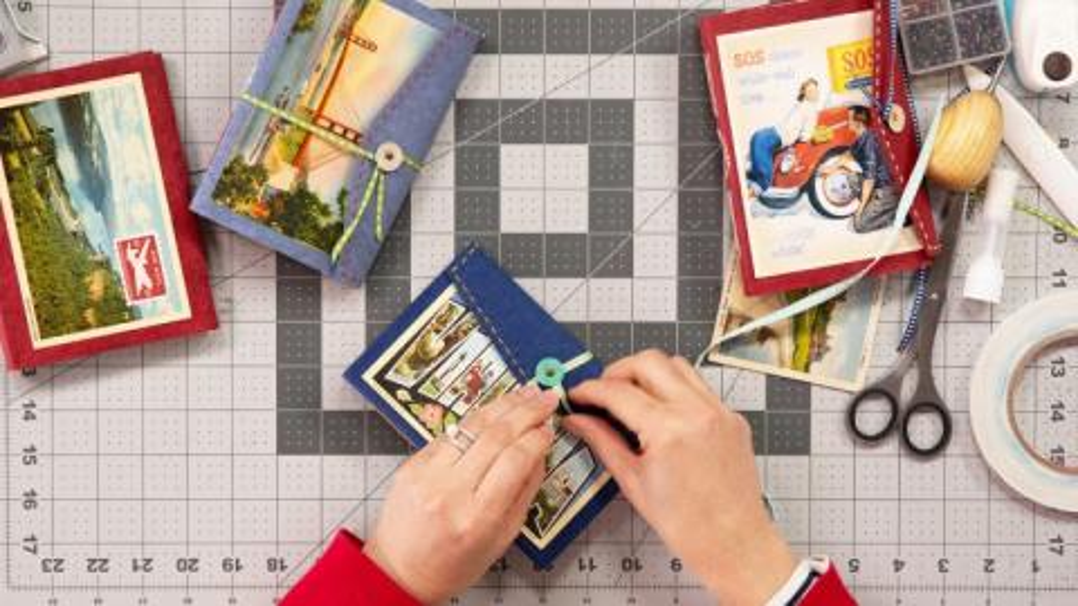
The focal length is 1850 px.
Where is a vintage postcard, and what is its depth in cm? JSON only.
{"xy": [466, 384], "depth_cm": 103.4}
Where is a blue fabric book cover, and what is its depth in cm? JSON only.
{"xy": [479, 369], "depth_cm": 103.5}
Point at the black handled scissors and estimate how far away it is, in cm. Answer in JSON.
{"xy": [919, 357], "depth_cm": 104.0}
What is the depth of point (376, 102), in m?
1.02
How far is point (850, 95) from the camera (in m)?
1.03
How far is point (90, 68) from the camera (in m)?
1.02
